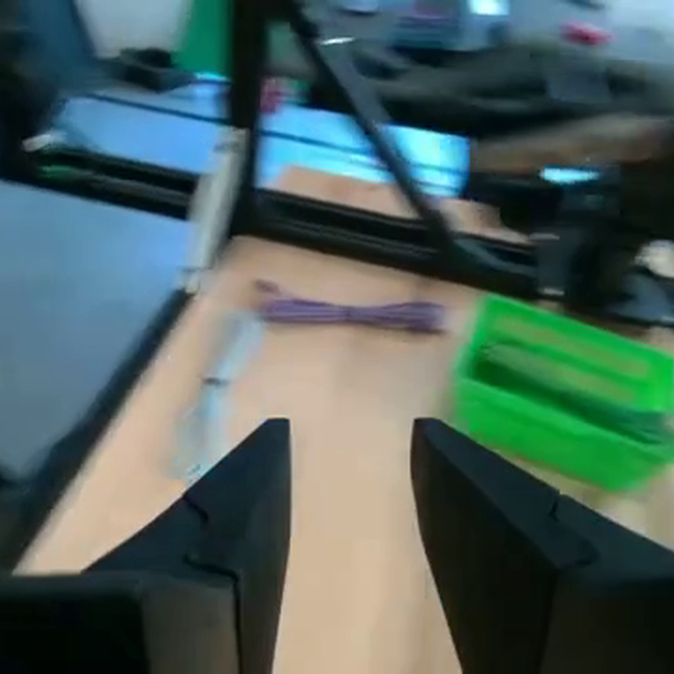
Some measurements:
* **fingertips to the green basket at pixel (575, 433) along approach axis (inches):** 10.0
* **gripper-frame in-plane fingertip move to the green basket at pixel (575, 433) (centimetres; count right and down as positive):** [16.7, 14.1]
